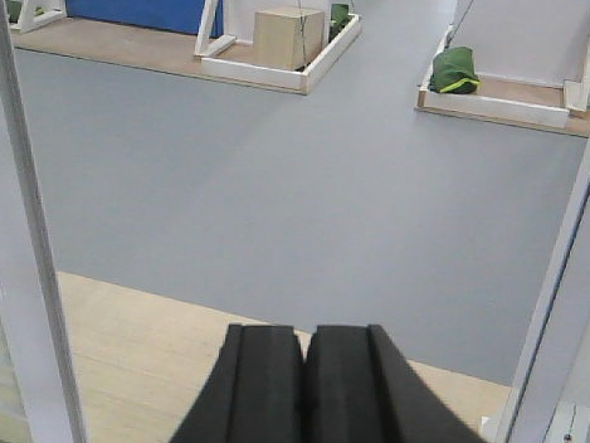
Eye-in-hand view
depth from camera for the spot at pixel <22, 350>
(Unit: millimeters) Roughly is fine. 870
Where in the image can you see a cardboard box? <288, 37>
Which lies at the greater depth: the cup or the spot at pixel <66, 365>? no cup in this image
